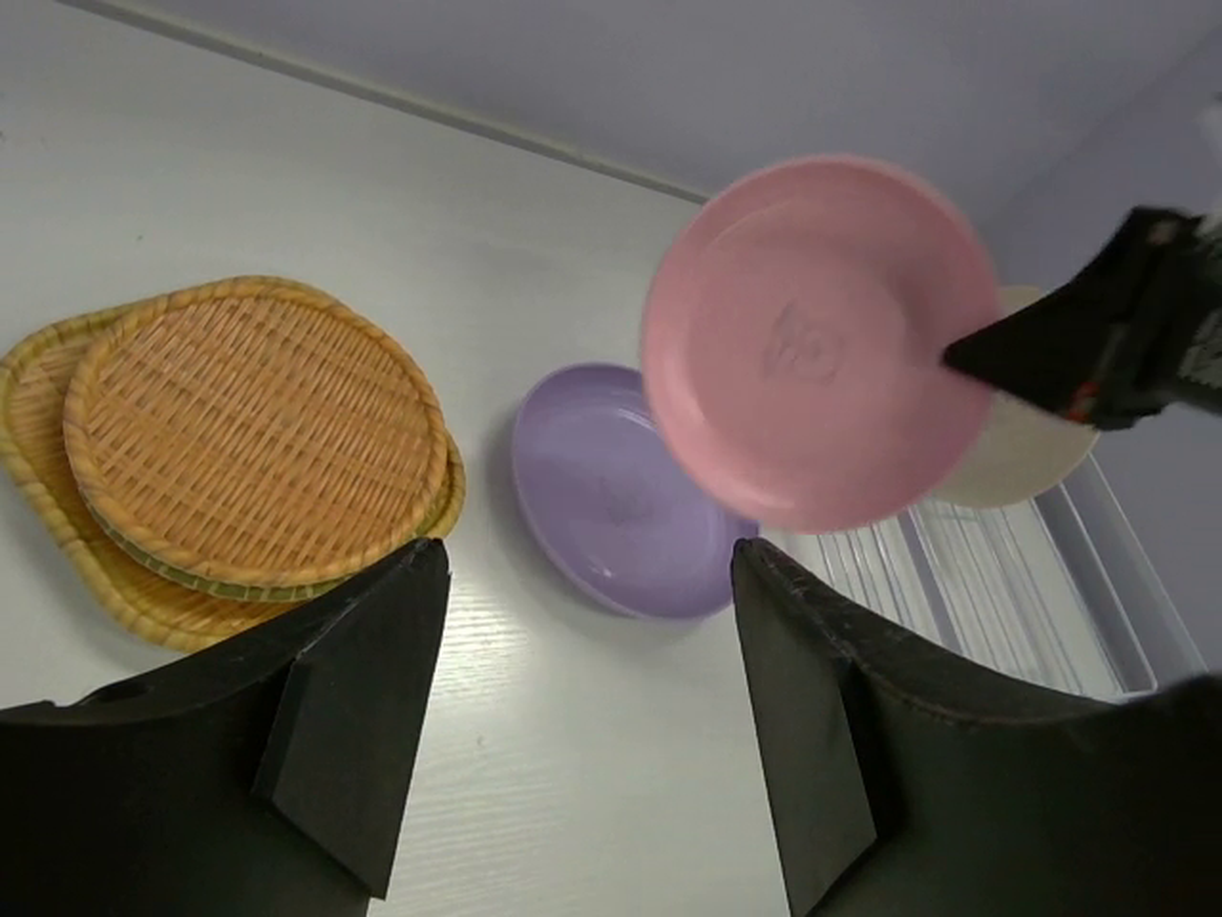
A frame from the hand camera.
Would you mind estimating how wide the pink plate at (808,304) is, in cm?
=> approximately 16.3 centimetres
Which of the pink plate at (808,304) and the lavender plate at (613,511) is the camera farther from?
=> the lavender plate
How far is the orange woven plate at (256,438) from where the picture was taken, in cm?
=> approximately 38.3 centimetres
